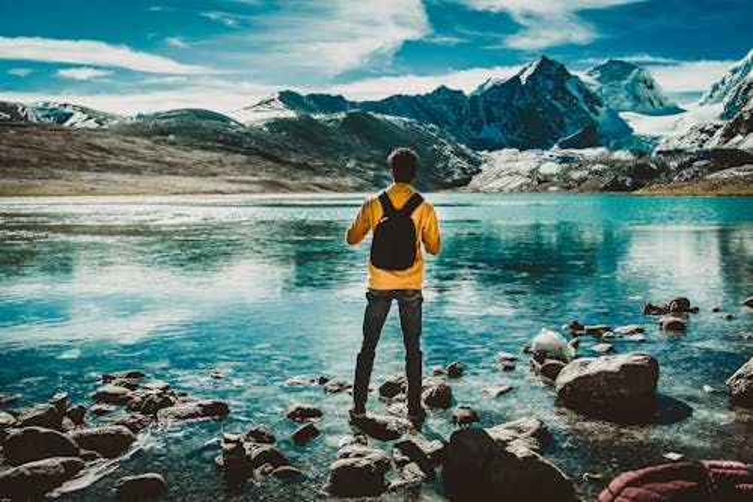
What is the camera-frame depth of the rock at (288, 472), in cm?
864.1
